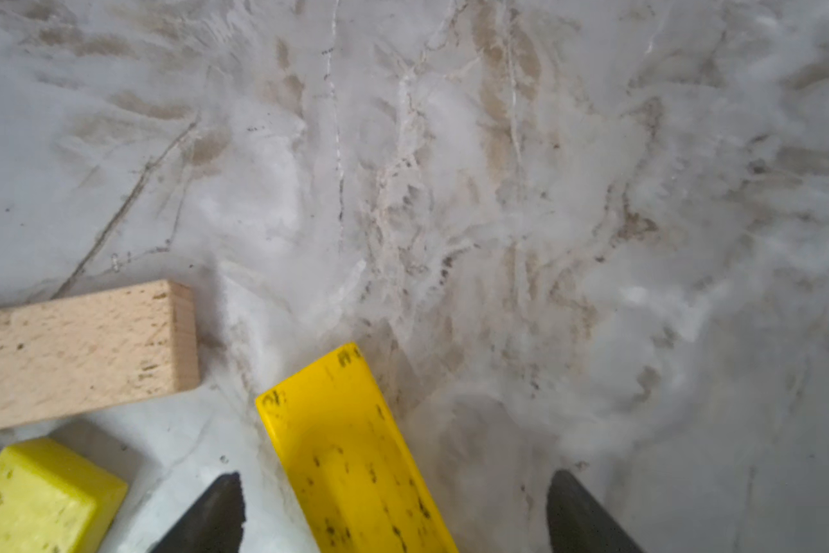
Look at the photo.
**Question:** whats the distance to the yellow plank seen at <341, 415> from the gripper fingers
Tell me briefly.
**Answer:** Roughly 2.5cm.

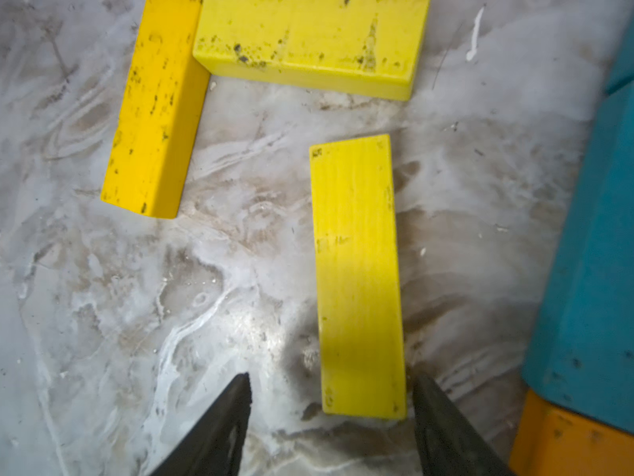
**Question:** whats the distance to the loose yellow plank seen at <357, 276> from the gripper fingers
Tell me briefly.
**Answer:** Roughly 3.9cm.

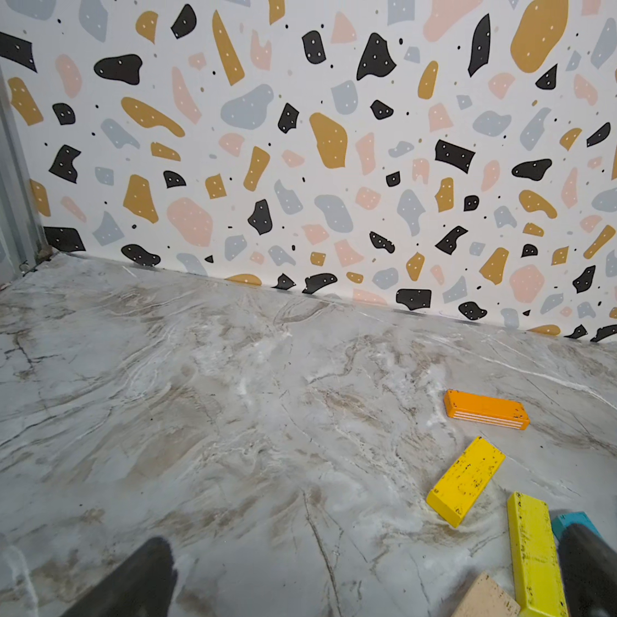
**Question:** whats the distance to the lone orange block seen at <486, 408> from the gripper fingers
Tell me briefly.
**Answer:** Roughly 32.8cm.

